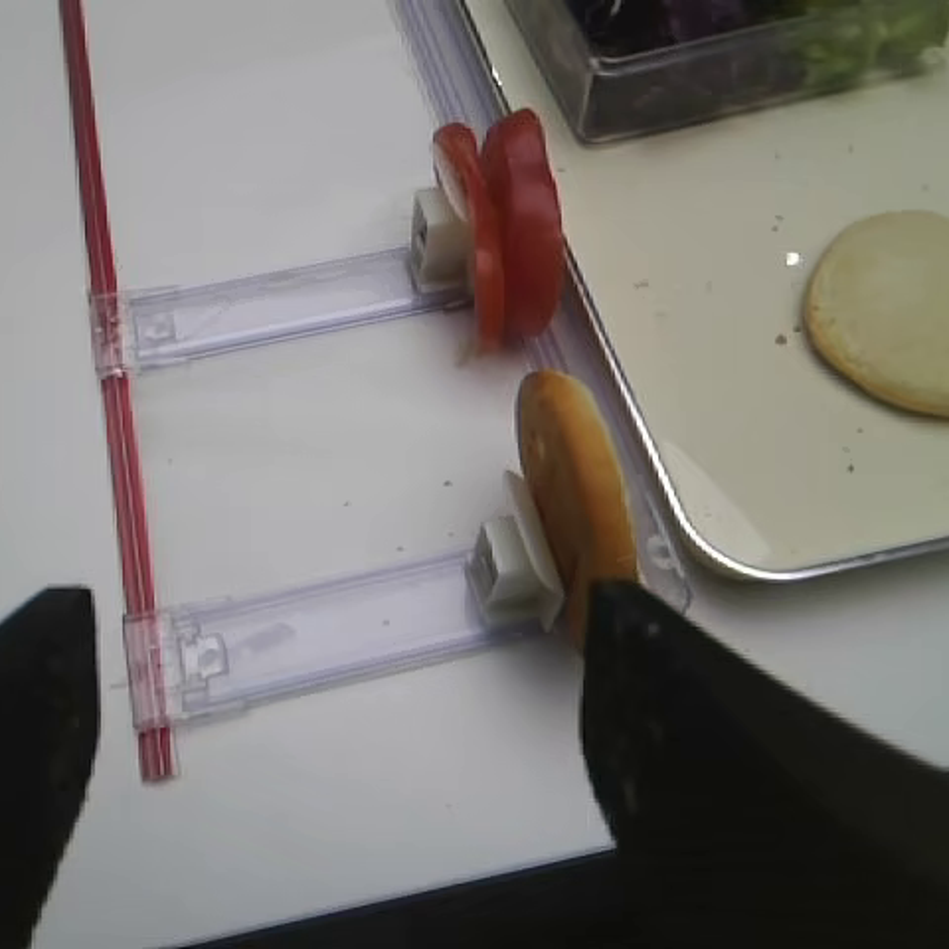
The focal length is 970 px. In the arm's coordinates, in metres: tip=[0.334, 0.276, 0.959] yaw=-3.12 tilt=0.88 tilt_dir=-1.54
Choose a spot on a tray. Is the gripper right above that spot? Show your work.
Tray: pixel (795, 479)
Where the gripper would land: (345, 843)
Error right in the picture ≈ 0.164 m
Error up in the picture ≈ 0.117 m
Picture right, in the arm's axes = (cos(yaw), sin(yaw)) = (cos(-3.12), sin(-3.12)) = (-1.000, -0.022)
Picture up, in the arm's axes = (-sin(yaw), cos(yaw)) = (0.022, -1.000)
Move = error right × picture right + error up × picture up = 0.164 × (-1.000, -0.022) + 0.117 × (0.022, -1.000) = (-0.161, -0.121) m
Target = tip + move = (0.334, 0.276) + (-0.161, -0.121) = (0.173, 0.155) m
Distance to move = √((-0.161)² + (-0.121)²) = 0.201 m
Lined up (within 0.02 m)? 0.201 ≥ 0.02, so no
